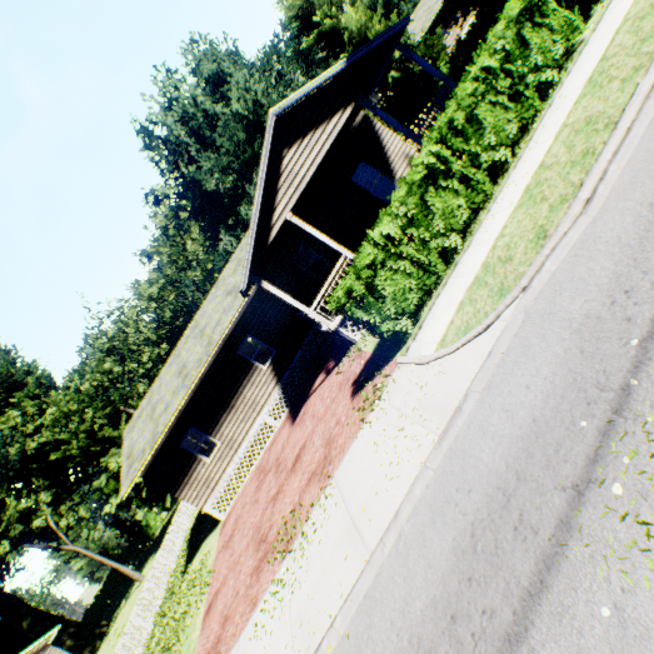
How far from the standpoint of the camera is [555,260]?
20.4ft

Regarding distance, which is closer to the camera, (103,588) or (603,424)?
(603,424)

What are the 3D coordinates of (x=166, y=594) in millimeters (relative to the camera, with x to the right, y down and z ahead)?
(-8559, 14221, 21084)

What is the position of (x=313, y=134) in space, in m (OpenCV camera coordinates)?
(-0.52, -6.83, 14.07)

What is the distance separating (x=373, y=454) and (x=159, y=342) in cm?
5654

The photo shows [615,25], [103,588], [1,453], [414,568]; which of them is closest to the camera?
[414,568]

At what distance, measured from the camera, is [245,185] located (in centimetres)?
4759

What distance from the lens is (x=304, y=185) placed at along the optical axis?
14.0 meters

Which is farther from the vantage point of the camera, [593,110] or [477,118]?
[477,118]

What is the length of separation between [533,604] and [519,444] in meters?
1.64

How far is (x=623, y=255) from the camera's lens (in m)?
5.02

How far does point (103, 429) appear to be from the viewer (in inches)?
1561

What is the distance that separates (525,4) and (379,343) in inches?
389

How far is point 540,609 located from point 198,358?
16.7 m

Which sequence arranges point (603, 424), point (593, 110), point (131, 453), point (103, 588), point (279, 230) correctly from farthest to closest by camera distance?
point (103, 588)
point (131, 453)
point (279, 230)
point (593, 110)
point (603, 424)

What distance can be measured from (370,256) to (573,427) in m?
6.11

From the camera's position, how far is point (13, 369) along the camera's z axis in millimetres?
37736

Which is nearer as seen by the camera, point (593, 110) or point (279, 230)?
point (593, 110)

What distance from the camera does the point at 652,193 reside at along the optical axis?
206 inches

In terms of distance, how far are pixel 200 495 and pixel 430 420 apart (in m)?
15.3

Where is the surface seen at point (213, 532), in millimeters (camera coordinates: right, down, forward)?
(-5580, 9967, 19358)

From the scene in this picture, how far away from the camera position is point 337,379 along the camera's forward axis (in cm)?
1415

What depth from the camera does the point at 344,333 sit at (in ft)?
47.1
